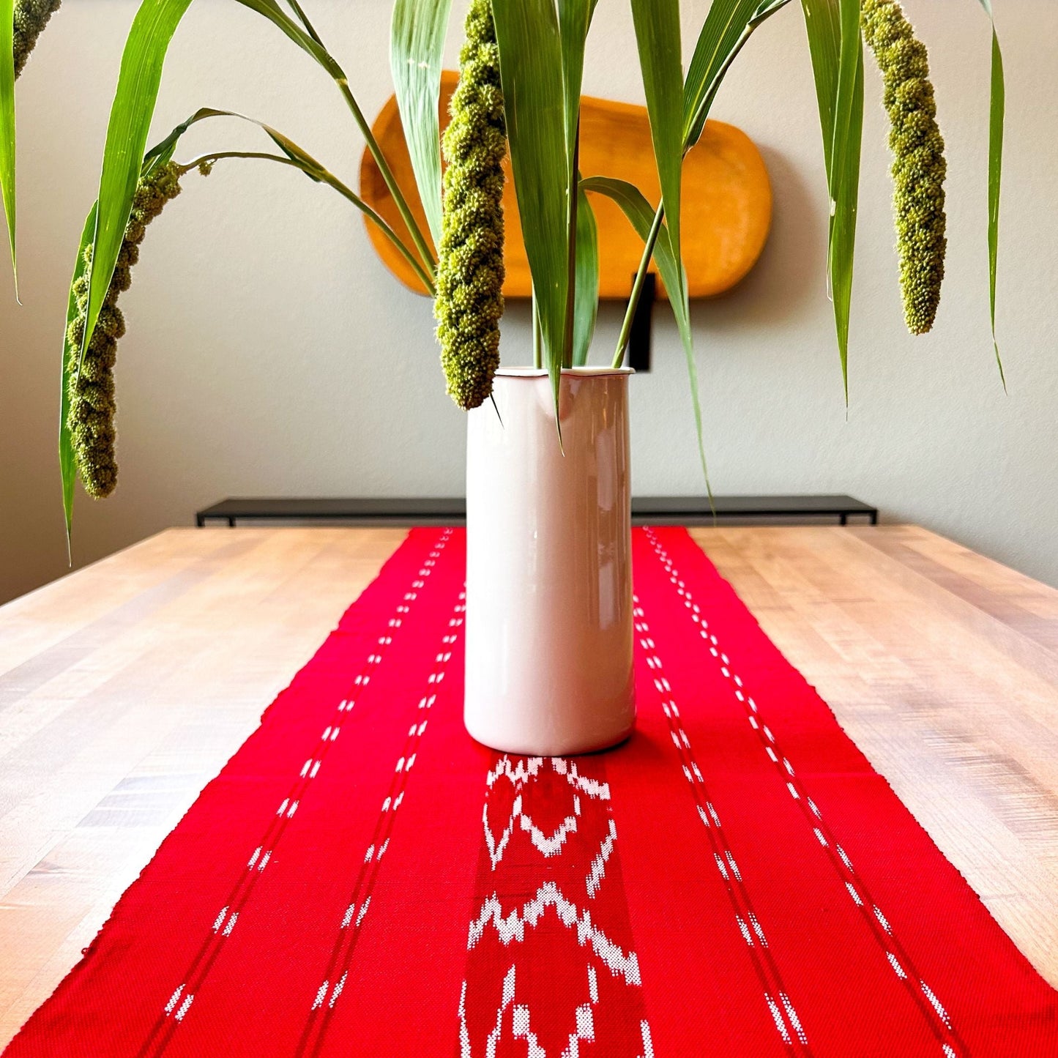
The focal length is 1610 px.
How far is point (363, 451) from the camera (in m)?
2.678
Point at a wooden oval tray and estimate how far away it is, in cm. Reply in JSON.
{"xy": [630, 159], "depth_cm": 251.7}
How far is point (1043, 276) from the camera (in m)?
2.634
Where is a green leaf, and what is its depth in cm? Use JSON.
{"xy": [66, 390], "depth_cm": 89.8}
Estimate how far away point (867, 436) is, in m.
2.687
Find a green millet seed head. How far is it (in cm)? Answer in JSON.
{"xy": [105, 343], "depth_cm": 88.1}
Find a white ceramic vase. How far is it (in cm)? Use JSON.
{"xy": [550, 564], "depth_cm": 100.3}
